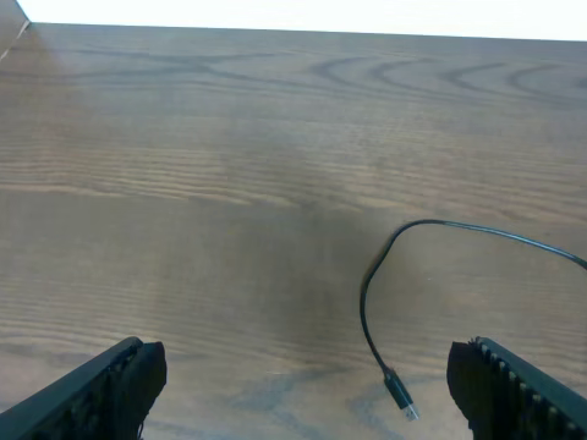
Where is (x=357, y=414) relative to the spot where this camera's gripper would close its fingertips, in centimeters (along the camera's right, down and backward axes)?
(5.7, 14.7, -26.9)

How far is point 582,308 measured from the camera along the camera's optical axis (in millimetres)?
401

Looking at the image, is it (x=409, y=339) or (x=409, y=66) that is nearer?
(x=409, y=339)

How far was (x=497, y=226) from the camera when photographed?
1.495ft

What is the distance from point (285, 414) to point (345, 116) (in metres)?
0.39

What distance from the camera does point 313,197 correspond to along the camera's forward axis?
0.49m

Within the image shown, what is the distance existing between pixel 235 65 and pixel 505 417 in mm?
632

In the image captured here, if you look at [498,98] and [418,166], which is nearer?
[418,166]

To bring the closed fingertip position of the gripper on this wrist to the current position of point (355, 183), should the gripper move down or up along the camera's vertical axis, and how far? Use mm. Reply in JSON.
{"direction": "up", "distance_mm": 79}

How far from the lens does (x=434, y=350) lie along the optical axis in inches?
15.32

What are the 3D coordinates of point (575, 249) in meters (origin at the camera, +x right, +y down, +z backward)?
(0.319, 0.034, -0.434)

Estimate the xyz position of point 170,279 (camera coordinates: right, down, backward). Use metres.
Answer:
(-0.136, 0.066, -0.445)

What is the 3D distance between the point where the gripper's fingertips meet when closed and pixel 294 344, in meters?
0.32

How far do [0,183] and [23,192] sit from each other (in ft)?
0.13

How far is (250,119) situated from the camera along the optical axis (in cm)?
56.5

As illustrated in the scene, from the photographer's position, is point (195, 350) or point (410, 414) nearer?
point (410, 414)

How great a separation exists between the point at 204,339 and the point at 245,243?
0.11 meters

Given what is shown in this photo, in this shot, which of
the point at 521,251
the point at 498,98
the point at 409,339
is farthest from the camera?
the point at 498,98

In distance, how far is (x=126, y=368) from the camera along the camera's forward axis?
0.09 meters

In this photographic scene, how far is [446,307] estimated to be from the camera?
16.16 inches

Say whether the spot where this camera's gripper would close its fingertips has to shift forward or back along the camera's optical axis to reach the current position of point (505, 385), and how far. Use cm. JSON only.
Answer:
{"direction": "back", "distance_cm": 2.0}

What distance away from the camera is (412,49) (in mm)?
623

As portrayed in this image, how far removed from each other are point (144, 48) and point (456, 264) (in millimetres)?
586

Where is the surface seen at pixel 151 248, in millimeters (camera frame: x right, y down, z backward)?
(-164, 33, -466)

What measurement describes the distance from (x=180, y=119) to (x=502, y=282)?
1.529 feet

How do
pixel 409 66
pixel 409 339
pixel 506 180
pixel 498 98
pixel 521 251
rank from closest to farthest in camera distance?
pixel 409 339
pixel 521 251
pixel 506 180
pixel 498 98
pixel 409 66

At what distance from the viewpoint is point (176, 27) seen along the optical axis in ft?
2.24
